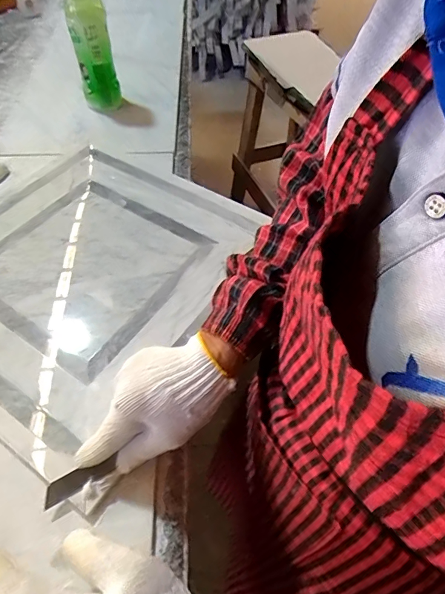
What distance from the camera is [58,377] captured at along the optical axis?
411mm

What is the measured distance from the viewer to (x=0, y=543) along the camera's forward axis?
0.337 meters

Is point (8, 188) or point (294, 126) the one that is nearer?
point (8, 188)

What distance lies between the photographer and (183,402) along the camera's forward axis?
12.80 inches

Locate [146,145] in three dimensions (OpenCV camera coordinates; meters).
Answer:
(-0.128, -0.257, 0.685)

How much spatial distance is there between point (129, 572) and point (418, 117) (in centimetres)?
31.6

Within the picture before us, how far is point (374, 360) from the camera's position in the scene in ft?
0.598

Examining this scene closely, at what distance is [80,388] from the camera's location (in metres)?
0.410

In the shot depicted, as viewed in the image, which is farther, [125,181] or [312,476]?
[125,181]

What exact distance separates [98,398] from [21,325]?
5.21 inches

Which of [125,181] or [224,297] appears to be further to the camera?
[125,181]

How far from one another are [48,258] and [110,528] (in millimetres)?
315

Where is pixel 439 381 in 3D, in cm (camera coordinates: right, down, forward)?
(7.7, 3.0, 15.1)

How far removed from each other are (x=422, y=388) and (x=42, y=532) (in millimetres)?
330

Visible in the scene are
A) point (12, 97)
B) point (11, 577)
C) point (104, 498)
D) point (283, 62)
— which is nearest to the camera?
point (11, 577)

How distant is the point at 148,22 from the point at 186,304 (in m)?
0.916

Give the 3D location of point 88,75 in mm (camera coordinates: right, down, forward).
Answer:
(-223, -367, 664)

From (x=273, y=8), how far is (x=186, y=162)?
1.936m

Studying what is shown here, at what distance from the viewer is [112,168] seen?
0.619m

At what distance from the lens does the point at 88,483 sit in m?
0.353

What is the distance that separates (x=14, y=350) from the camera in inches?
17.05

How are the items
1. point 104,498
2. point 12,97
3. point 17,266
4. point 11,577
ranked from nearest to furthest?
1. point 11,577
2. point 104,498
3. point 17,266
4. point 12,97

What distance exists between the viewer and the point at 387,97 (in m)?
0.210
